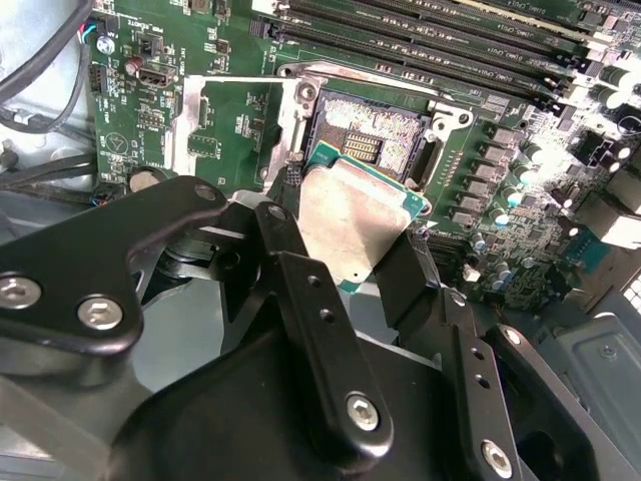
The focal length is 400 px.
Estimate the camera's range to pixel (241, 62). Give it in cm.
Roughly 19.2 cm.
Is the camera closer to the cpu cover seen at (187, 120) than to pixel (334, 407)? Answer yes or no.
No.
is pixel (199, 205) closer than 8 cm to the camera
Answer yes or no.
No.
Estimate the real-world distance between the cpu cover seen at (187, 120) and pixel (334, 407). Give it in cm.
Roughly 18.6 cm.
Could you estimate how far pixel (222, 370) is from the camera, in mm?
Roughly 69 mm.
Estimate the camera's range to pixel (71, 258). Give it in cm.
Roughly 7.2 cm.
